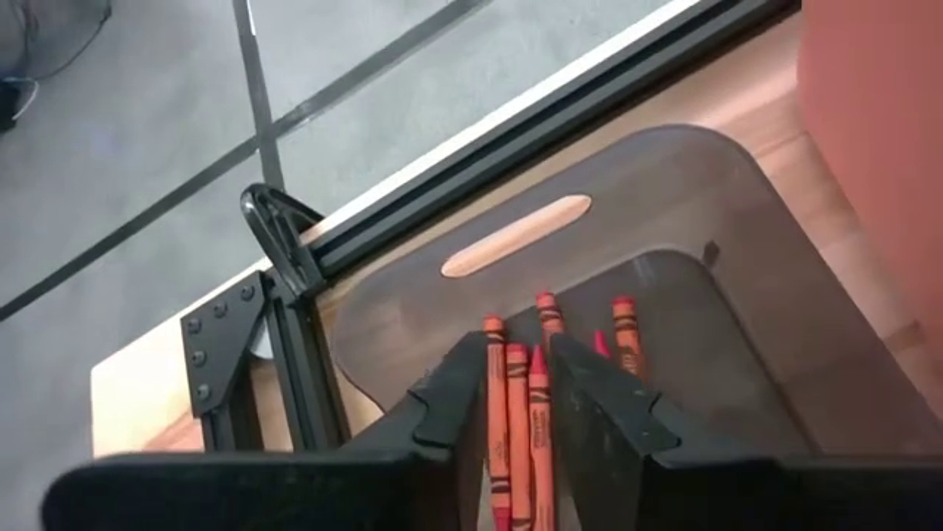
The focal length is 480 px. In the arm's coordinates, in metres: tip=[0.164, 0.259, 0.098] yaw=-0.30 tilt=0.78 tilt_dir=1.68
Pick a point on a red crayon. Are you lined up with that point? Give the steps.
Red crayon: at (537, 428)
Spot straight below the gripper: (592, 393)
Gap right in the image ≈ -0.022 m
Gap up in the image ≈ -0.014 m
Image right, in the arm's axes = (cos(yaw), sin(yaw)) = (cos(-0.30), sin(-0.30)) = (0.955, -0.296)
Image up, in the arm's axes = (-sin(yaw), cos(yaw)) = (0.296, 0.955)
Move = gap right × image right + gap up × image up = -0.022 × (0.955, -0.296) + (-0.014) × (0.296, 0.955) = (-0.025, -0.007) m
Goal = tip + move = (0.164, 0.259) + (-0.025, -0.007) = (0.139, 0.252) m
Distance to move = √((-0.025)² + (-0.007)²) = 0.026 m
Lined up (within 0.02 m)? 0.026 ≥ 0.02, so no
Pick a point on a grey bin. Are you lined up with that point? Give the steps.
Grey bin: at (737, 295)
Spot straight below the gripper: (592, 393)
Gap right in the image ≈ 0.060 m
Gap up in the image ≈ 0.034 m
Image right, in the arm's axes = (cos(yaw), sin(yaw)) = (cos(-0.30), sin(-0.30)) = (0.955, -0.296)
Image up, in the arm's axes = (-sin(yaw), cos(yaw)) = (0.296, 0.955)
Move = gap right × image right + gap up × image up = 0.060 × (0.955, -0.296) + 0.034 × (0.296, 0.955) = (0.067, 0.015) m
Goal = tip + move = (0.164, 0.259) + (0.067, 0.015) = (0.231, 0.274) m
Distance to move = √(0.067² + 0.015²) = 0.069 m
Lined up (within 0.02 m)? 0.069 ≥ 0.02, so no
